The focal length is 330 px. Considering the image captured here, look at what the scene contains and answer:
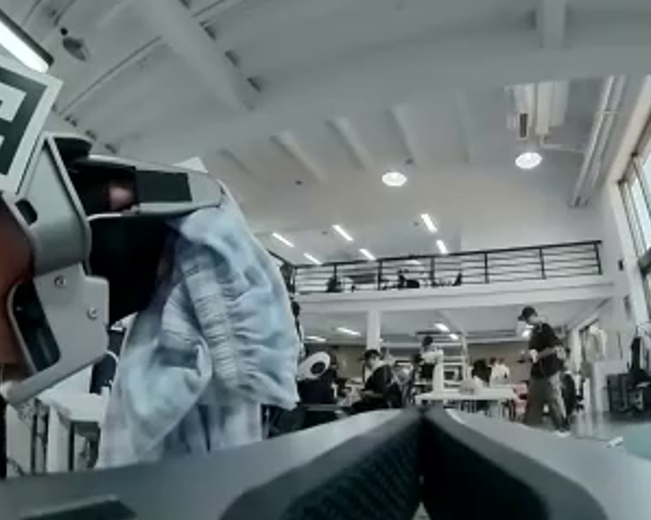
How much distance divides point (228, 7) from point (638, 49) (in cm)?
228.1

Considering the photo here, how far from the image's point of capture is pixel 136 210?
0.196 meters

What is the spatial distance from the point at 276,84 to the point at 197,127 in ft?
2.450

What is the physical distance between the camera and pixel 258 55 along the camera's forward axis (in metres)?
1.978

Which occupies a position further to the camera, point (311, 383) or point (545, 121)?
point (545, 121)

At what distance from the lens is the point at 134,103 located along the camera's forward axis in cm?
253.1

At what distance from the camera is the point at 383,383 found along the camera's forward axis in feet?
12.484

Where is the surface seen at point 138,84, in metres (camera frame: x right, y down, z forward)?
(-1.468, -1.270, 2.311)

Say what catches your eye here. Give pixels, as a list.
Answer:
- garment (210, 326)

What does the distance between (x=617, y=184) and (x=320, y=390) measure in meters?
6.628

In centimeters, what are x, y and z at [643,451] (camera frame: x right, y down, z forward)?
(290.6, 197.4, 197.4)

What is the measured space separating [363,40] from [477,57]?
67.7 centimetres

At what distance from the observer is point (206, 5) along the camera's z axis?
5.469ft

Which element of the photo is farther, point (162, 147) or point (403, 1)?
point (162, 147)

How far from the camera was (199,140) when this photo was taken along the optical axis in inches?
97.84

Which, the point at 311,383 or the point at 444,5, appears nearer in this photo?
the point at 444,5

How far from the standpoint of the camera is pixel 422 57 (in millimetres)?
1644

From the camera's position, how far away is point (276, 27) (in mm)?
1755
